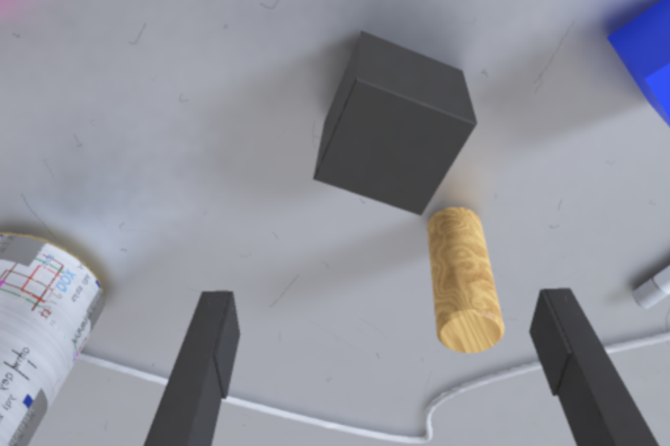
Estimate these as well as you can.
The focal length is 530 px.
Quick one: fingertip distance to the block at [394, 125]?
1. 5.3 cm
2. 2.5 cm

1

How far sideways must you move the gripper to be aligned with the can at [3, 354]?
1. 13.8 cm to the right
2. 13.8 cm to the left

2

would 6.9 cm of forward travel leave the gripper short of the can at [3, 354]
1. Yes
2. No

2

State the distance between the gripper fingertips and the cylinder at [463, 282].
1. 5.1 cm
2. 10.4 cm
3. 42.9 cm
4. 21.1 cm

1

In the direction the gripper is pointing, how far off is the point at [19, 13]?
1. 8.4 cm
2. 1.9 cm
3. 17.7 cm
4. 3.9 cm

1

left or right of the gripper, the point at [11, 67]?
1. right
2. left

2

